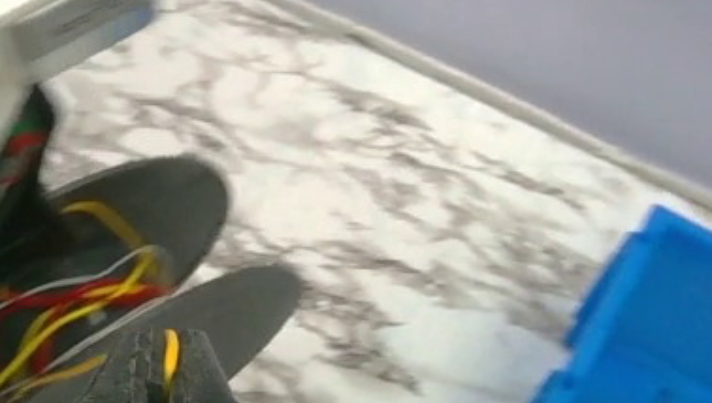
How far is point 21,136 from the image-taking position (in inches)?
8.10

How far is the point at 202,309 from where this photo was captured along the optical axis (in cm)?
32.6

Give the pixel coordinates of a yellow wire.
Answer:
[172, 349]

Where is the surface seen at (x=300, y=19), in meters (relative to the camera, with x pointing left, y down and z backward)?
(0.059, -0.182, -0.836)

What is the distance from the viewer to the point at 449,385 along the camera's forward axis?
0.562 meters

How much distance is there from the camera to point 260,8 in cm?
83.6

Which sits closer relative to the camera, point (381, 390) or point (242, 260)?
point (381, 390)

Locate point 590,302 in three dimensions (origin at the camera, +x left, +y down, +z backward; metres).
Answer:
(-0.152, 0.068, -0.579)

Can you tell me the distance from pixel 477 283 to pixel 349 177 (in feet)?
0.444

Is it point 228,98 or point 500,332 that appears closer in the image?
point 500,332

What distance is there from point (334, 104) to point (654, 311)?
0.315 meters

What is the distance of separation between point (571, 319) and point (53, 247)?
425mm

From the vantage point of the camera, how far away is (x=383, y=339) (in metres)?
0.576

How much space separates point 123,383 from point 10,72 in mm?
106

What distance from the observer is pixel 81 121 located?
662mm

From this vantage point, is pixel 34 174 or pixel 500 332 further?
pixel 500 332

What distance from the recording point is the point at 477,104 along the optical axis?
2.610 ft

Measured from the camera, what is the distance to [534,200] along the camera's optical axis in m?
0.716
